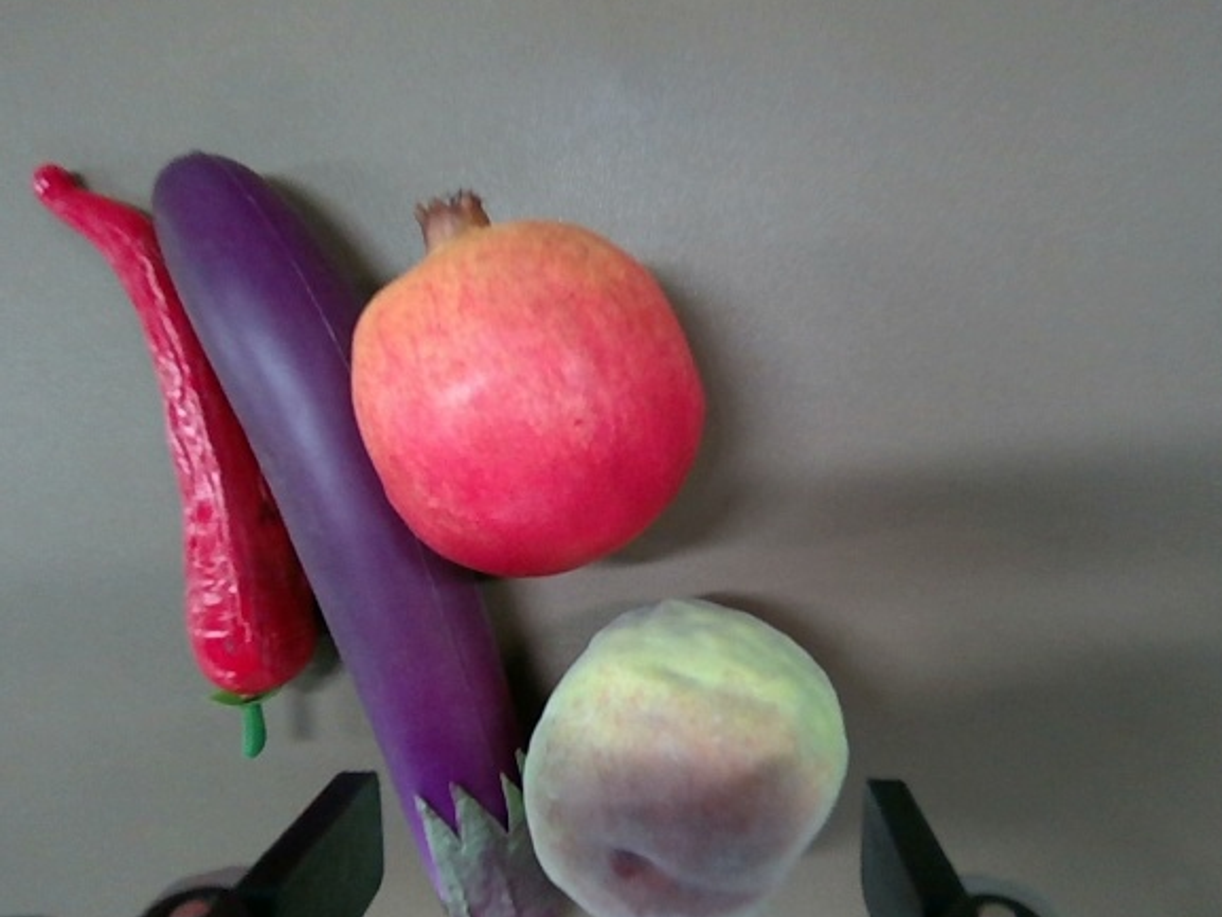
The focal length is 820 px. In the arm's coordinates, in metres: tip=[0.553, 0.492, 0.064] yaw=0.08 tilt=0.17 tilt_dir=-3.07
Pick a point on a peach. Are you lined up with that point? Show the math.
Peach: pixel (683, 765)
Where the gripper would land: (632, 788)
Gap right in the picture ≈ 0.010 m
Gap up in the picture ≈ 0.005 m
Picture right, in the arm's axes = (cos(yaw), sin(yaw)) = (cos(0.08), sin(0.08)) = (0.997, 0.080)
Picture up, in the arm's axes = (-sin(yaw), cos(yaw)) = (-0.080, 0.997)
Move = gap right * picture right + gap up * picture up = 0.010 * (0.997, 0.080) + 0.005 * (-0.080, 0.997) = (0.010, 0.006) m
New position = tip + move = (0.553, 0.492) + (0.010, 0.006) = (0.563, 0.498) m
Length of the move = sqrt(0.010^2 + 0.006^2) = 0.012 m
Lined up (within 0.02 m)? 0.012 < 0.02, so yes
